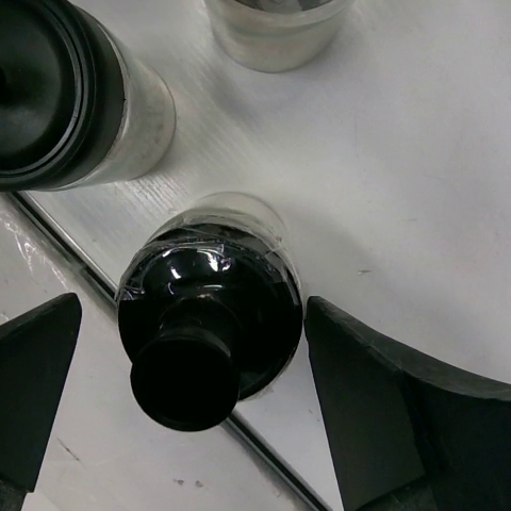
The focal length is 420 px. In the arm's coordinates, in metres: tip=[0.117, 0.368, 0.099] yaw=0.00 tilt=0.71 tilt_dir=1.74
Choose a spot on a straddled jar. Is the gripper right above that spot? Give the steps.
Straddled jar: at (213, 293)
Where the gripper would land: (190, 305)
Gap right in the picture ~ 0.012 m
Gap up in the picture ~ 0.013 m
Picture right, in the arm's axes = (cos(yaw), sin(yaw)) = (cos(0.00), sin(0.00)) = (1.000, 0.000)
Picture up, in the arm's axes = (-sin(yaw), cos(yaw)) = (0.000, 1.000)
Move = gap right * picture right + gap up * picture up = 0.012 * (1.000, 0.000) + 0.013 * (0.000, 1.000) = (0.012, 0.013) m
New position = tip + move = (0.117, 0.368) + (0.012, 0.013) = (0.129, 0.381) m
Distance to move = sqrt(0.012**2 + 0.013**2) = 0.018 m
Lined up (within 0.02 m)? 0.018 < 0.02, so yes
